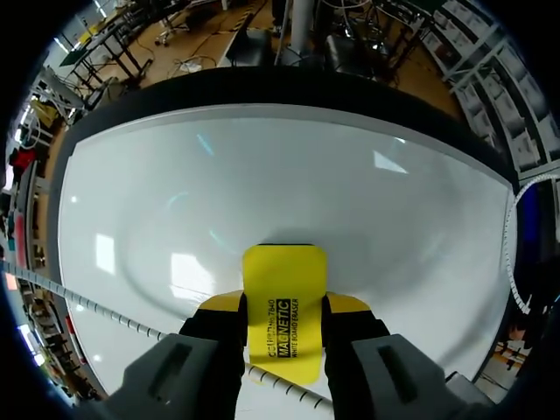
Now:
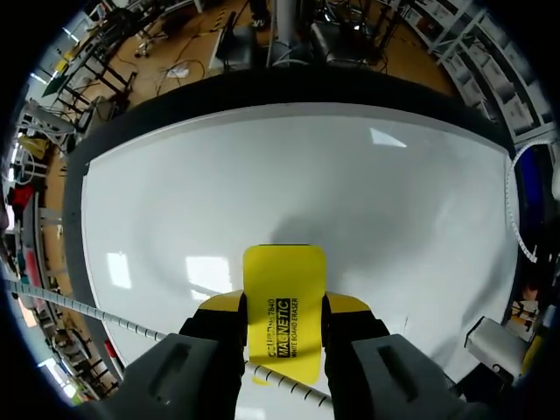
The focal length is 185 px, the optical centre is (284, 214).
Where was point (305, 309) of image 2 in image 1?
moved
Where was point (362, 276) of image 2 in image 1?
hidden
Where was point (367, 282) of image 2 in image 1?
hidden
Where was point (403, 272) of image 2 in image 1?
hidden
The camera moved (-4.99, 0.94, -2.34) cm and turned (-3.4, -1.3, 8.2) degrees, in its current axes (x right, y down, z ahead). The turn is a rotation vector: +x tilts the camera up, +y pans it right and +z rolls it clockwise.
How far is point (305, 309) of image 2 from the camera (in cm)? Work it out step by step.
Match in image 1: it moved, so can't triangulate
Estimated depth ≈ 9.2 cm
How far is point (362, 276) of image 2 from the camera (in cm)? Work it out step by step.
Match in image 1: hidden, so can't triangulate
Estimated depth ≈ 15.3 cm
